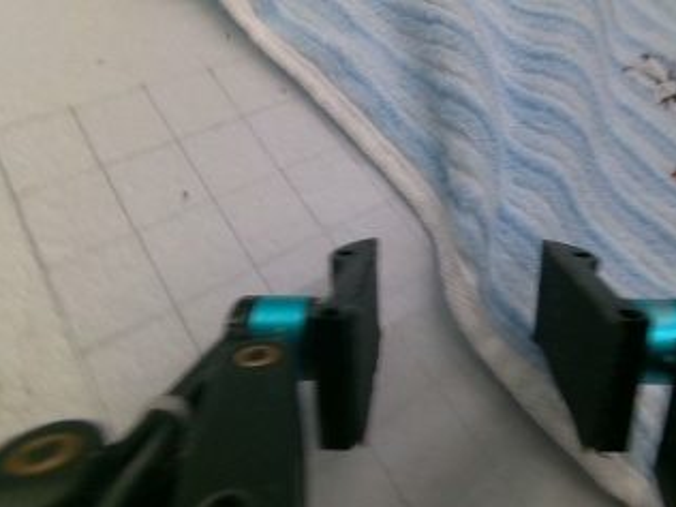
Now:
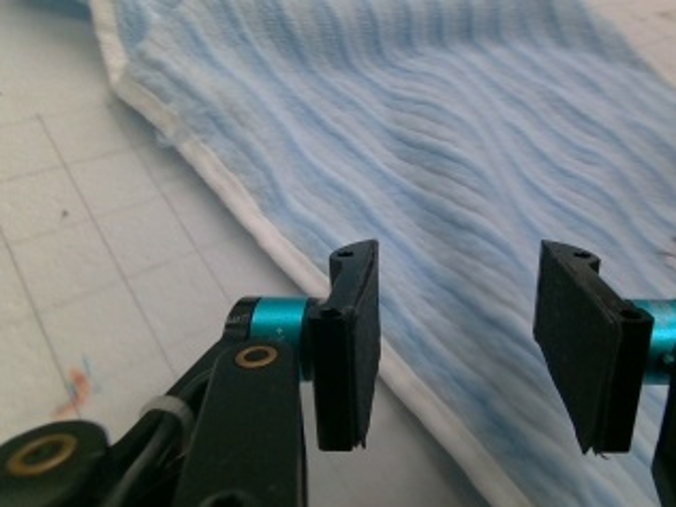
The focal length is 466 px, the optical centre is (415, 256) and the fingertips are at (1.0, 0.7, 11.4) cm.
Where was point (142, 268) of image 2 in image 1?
[272, 256]
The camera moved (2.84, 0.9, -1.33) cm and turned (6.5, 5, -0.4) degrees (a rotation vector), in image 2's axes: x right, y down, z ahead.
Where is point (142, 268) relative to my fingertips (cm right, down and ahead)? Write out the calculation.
Match in image 1: (272, 256)
Lens distortion: small
Corrected for the turn = (272, 256) rotated by (-6.5, -5, 0.4) degrees = (225, 309)
Parallax in x = 225 - 142 = 83 px
Pixels from centre = 225 - 415 = -190 px
Depth = (focal length · move right - pixels from centre · move ahead) / parallax = (466 · 2.84 - (-190) · (-1.33)) / 83 = (1323.44 - 252.7) / 83 = 1070.74 / 83 = 12.9 cm
Right of the camera = (x - centre x) · depth / focal length = (142 - 415) · 12.9 / 466 = -7.6 cm
Down from the camera = (y - centre y) · depth / focal length = (268 - 256) · 12.9 / 466 = 0.3 cm
From the fingertips = (right, down, depth) - fingertips = (-7.6, 0.3, 12.9) - (1.0, 0.7, 11.4) = (-8.6, -0.4, 1.5) cm
Between the fingers? no
